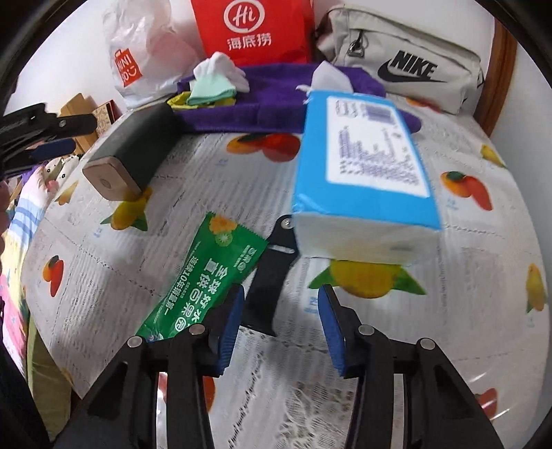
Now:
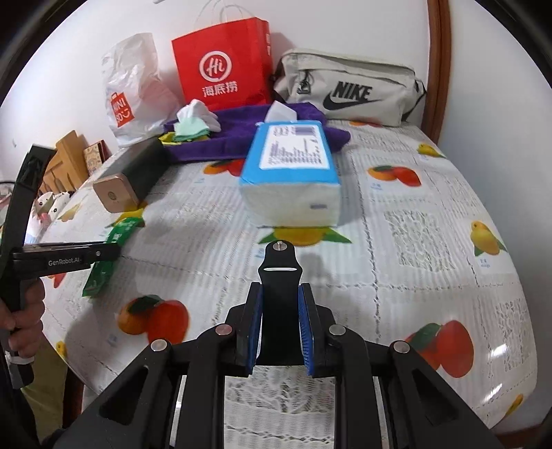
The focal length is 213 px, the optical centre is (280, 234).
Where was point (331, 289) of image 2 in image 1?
hidden
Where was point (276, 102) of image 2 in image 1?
[324, 63]
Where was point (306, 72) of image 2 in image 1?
[360, 32]
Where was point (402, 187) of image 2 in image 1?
[476, 209]
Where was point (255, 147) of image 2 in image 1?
[312, 133]
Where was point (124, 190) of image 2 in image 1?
[118, 177]
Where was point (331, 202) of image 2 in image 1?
[420, 244]
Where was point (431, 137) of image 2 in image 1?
[483, 131]
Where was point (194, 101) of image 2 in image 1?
[216, 54]
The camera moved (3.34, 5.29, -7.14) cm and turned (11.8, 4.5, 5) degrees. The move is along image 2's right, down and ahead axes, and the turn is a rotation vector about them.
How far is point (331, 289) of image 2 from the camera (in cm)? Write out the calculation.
Match in image 1: hidden, so can't triangulate
Depth by eye ~ 16.3 cm
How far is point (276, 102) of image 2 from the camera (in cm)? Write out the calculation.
Match in image 1: (324, 63)
Lens distortion: too large to triangulate
Depth by eye ~ 35.9 cm
